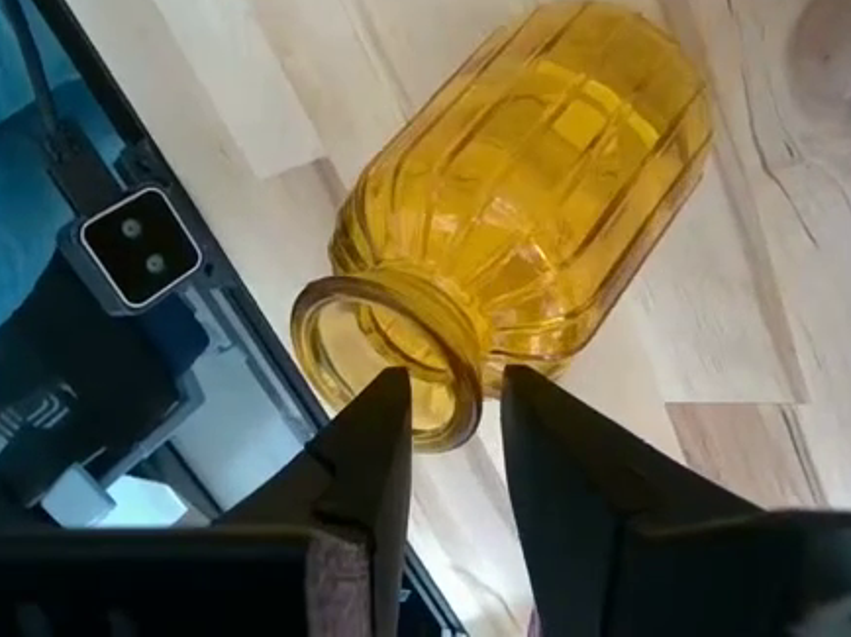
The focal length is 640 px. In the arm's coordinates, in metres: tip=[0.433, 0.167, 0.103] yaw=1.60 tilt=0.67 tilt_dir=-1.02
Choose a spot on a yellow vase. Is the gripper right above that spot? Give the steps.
Yellow vase: pixel (506, 214)
Spot straight below the gripper: (646, 160)
Offset right in the picture ≈ -0.003 m
Offset up in the picture ≈ 0.026 m (as if seen from straight overhead; perspective puts the point's pixel below the landing spot)
Picture right, in the arm's axes = (cos(yaw), sin(yaw)) = (cos(1.60), sin(1.60)) = (-0.029, 1.000)
Picture up, in the arm's axes = (-sin(yaw), cos(yaw)) = (-1.000, -0.029)
Move = offset right · picture right + offset up · picture up = -0.003 · (-0.029, 1.000) + 0.026 · (-1.000, -0.029) = (-0.026, -0.004) m
New position = tip + move = (0.433, 0.167) + (-0.026, -0.004) = (0.407, 0.163) m
Length of the move = √((-0.026)² + (-0.004)²) = 0.026 m
Lined up (within 0.02 m)? 0.026 ≥ 0.02, so no
